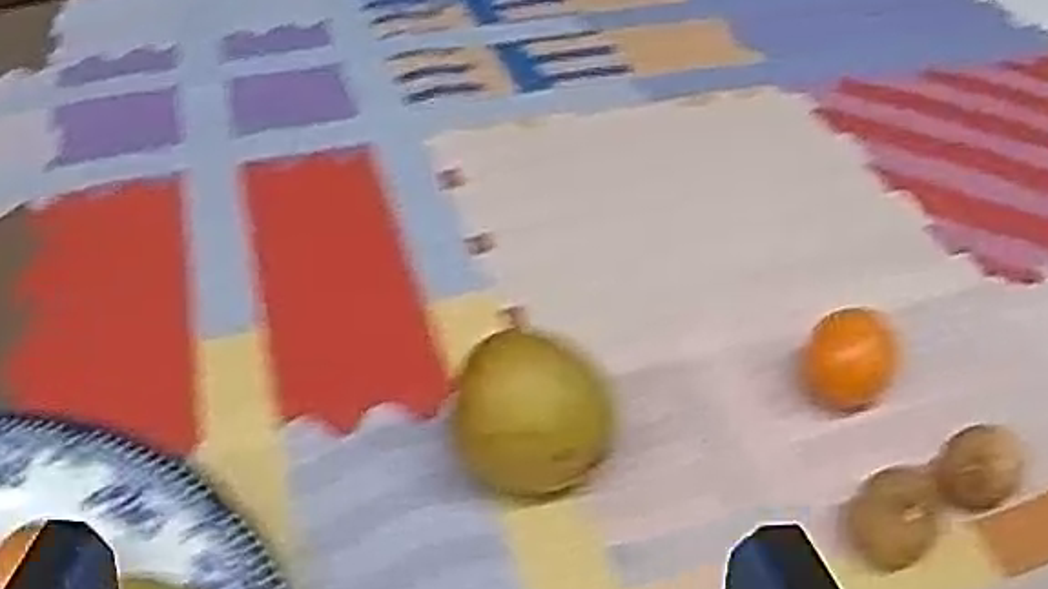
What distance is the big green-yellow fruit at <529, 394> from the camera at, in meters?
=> 0.309 meters
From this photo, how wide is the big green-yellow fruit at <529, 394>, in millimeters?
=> 49 millimeters
